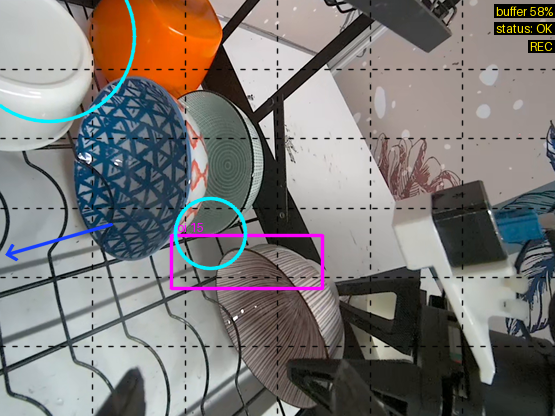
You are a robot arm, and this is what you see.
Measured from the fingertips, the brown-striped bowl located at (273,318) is 22 cm away.
